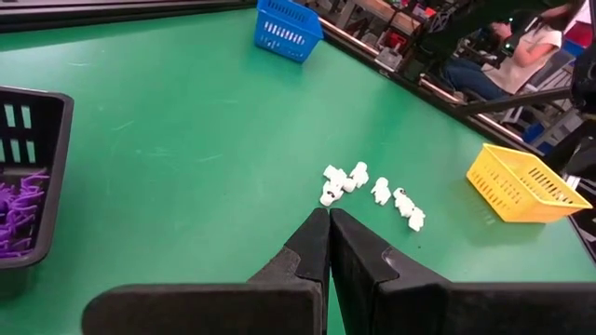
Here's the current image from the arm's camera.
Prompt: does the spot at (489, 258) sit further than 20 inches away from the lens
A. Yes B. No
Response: B. No

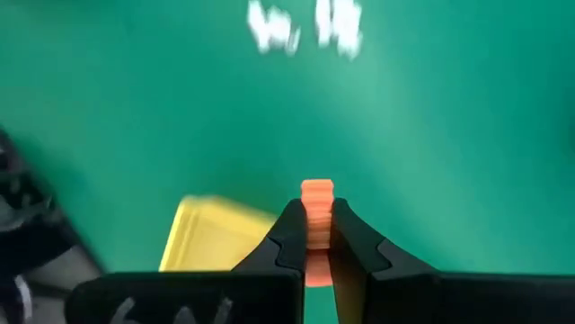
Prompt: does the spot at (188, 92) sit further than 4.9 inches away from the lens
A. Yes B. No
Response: A. Yes

